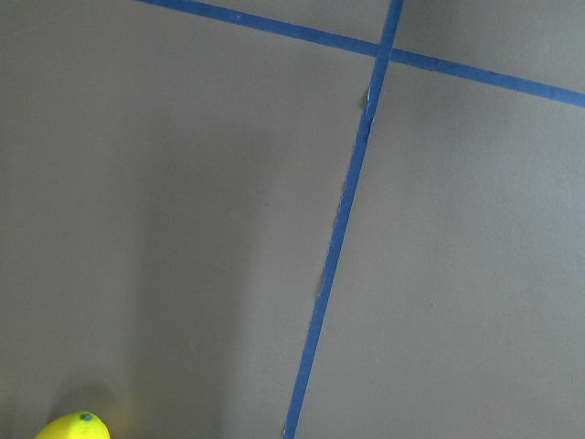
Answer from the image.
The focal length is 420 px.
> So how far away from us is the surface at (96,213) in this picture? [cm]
34.4 cm
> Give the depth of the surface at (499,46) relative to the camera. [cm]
33.1 cm
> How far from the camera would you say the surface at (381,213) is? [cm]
34.1 cm
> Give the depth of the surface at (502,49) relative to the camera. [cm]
33.1 cm
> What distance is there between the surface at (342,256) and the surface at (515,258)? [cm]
14.0 cm
